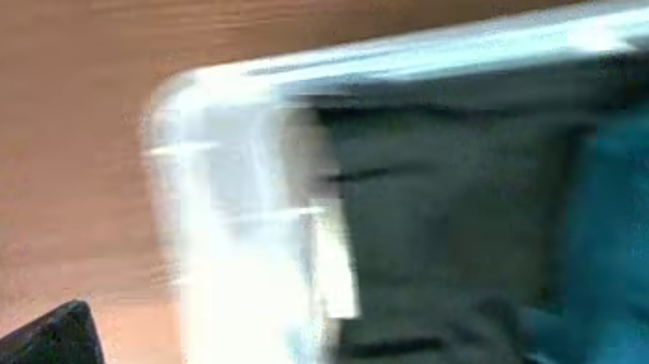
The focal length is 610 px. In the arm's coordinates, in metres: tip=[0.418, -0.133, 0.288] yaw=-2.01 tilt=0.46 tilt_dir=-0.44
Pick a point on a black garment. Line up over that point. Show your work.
Black garment: at (452, 147)
Spot straight below the gripper: (389, 178)
Error right in the image ≈ 0.035 m
Error up in the image ≈ 0.017 m
Image right, in the arm's axes = (cos(yaw), sin(yaw)) = (cos(-2.01), sin(-2.01)) = (-0.425, -0.905)
Image up, in the arm's axes = (-sin(yaw), cos(yaw)) = (0.905, -0.425)
Move = error right * image right + error up * image up = 0.035 * (-0.425, -0.905) + 0.017 * (0.905, -0.425) = (0.001, -0.039) m
Goal = tip + move = (0.418, -0.133) + (0.001, -0.039) = (0.419, -0.172) m
Distance to move = sqrt(0.001^2 + (-0.039)^2) = 0.039 m
Lined up already (within 0.02 m)? 0.039 >= 0.02, so no
